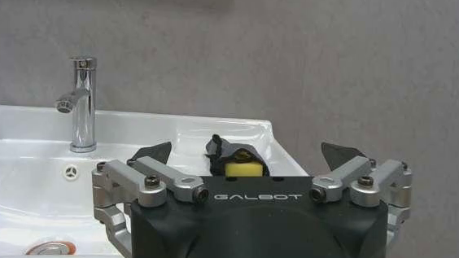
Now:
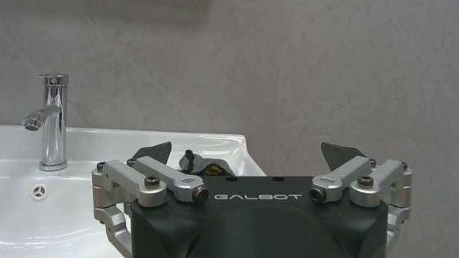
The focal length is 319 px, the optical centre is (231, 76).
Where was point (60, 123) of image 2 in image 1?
[89, 106]
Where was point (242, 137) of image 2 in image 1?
[268, 122]
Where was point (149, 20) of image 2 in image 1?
[175, 3]
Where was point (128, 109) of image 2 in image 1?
[155, 93]
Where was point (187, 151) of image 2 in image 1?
[214, 136]
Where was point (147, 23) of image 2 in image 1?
[173, 6]
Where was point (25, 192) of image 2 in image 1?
[58, 172]
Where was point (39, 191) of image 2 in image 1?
[71, 172]
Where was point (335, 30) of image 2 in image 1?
[365, 14]
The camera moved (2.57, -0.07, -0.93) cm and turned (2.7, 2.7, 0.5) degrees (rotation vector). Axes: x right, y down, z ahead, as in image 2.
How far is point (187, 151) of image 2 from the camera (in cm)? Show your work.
Match in image 1: (214, 136)
Lens distortion: small
With the camera's turn undone = (214, 136) rotated by (-2.7, -2.7, -0.5) degrees = (199, 152)
Shift in x = 199 - 187 = 12 px
Pixels from centre = 199 - 231 = -32 px
Depth = (focal length · move right - pixels from centre · move ahead) / shift = (319 · 2.57 - (-32) · (-0.93)) / 12 = (819.83 - 29.76) / 12 = 790.07 / 12 = 65.8 cm
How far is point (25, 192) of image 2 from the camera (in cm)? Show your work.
Match in image 1: (58, 172)
Lens distortion: small
With the camera's turn undone = (58, 172) rotated by (-2.7, -2.7, -0.5) degrees = (36, 193)
Shift in x = 36 - 25 = 11 px
Pixels from centre = 36 - 231 = -195 px
Depth = (focal length · move right - pixels from centre · move ahead) / shift = (319 · 2.57 - (-195) · (-0.93)) / 11 = (819.83 - 181.35) / 11 = 638.48 / 11 = 58.0 cm
